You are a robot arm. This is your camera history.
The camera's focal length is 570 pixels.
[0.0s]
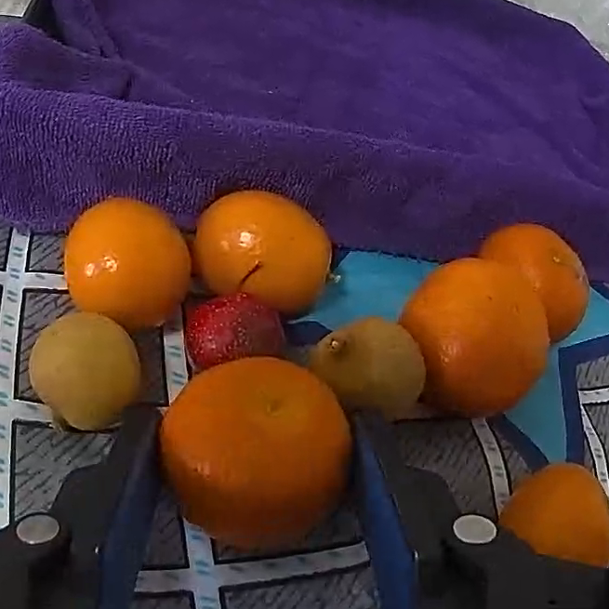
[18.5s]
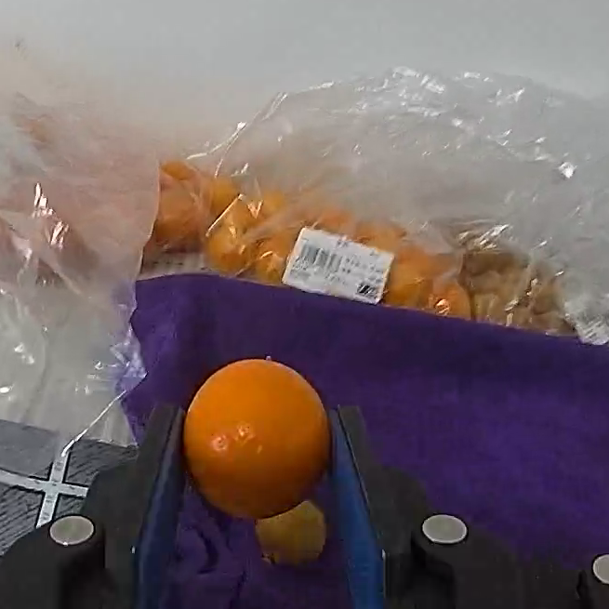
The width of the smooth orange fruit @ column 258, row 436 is 28 millimetres.
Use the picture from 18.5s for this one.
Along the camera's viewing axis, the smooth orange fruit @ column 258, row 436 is 102 millimetres out.
